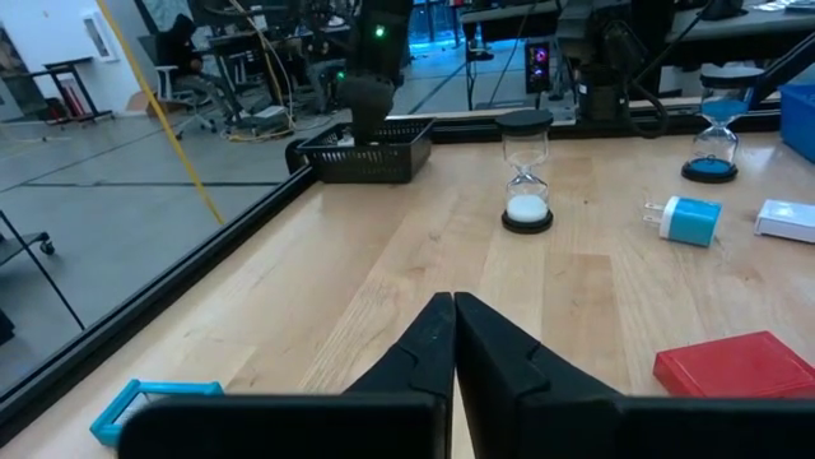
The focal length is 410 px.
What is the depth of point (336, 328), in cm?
29.4
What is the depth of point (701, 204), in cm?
30.9
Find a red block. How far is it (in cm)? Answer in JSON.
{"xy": [745, 367], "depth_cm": 20.0}
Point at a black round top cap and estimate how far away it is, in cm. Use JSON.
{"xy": [525, 121], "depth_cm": 33.0}
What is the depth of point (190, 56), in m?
3.799
